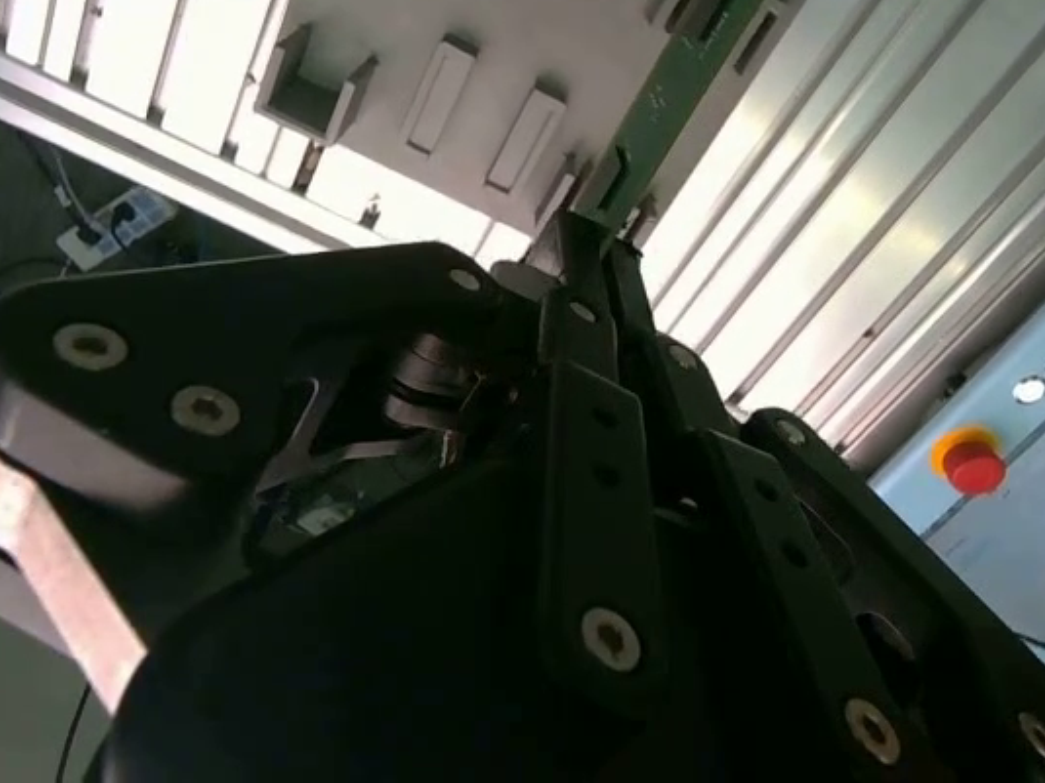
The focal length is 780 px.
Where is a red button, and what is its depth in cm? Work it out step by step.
Location: (973, 465)
Endpoints: (952, 447), (994, 489)
Span in the image = √((994 - 952)² + (489 - 447)²) = 59 px
Physical span ≈ 3.0 cm
Depth = focal length × physical span / span in the image = 780 × 3.0 / 59 = 39.7 cm
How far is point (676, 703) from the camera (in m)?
0.069
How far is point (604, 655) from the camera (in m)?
0.062
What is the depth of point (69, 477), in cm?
6.7
